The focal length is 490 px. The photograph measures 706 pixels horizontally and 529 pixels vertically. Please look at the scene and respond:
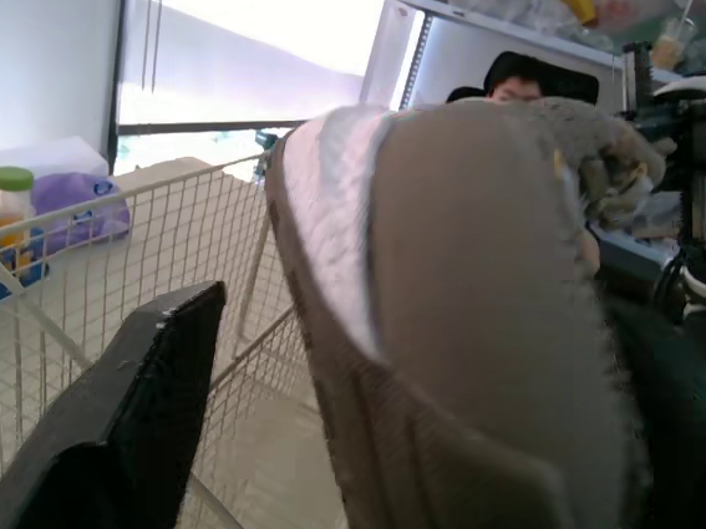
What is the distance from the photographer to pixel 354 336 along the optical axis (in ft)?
0.220

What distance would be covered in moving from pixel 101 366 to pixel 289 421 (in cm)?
38.8

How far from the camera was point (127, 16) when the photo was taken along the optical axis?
990 millimetres

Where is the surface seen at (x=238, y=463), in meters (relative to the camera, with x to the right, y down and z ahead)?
(-0.090, 0.157, 0.385)

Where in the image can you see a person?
(541, 80)

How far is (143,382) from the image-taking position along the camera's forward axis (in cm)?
6.3

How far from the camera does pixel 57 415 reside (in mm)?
59

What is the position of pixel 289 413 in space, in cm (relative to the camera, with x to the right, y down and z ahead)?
(-5.7, 13.4, 43.8)

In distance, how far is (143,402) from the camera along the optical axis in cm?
6.2

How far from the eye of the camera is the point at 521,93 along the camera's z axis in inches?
49.37

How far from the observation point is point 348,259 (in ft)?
0.241

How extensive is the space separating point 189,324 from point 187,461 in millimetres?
22

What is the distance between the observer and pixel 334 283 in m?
0.072
